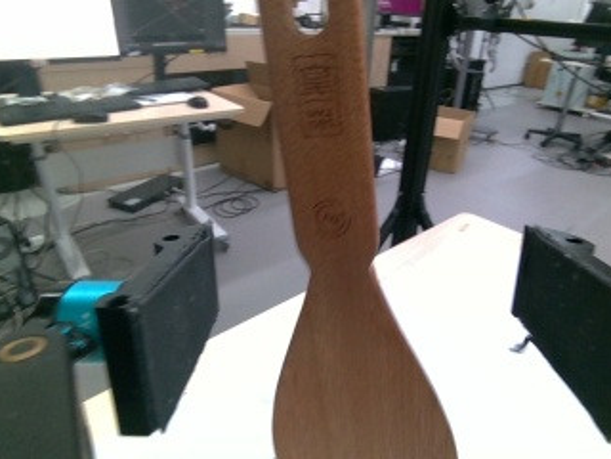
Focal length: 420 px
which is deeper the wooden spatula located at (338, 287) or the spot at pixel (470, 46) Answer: spot at pixel (470, 46)
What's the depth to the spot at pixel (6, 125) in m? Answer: 1.30
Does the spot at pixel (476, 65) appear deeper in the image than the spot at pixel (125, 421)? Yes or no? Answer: Yes.
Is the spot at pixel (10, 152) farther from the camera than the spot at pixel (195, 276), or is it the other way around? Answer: spot at pixel (10, 152)
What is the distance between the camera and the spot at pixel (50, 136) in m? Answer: 1.29
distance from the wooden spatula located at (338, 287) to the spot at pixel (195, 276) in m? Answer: 0.04
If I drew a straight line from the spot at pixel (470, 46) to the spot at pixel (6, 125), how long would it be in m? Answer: 3.54
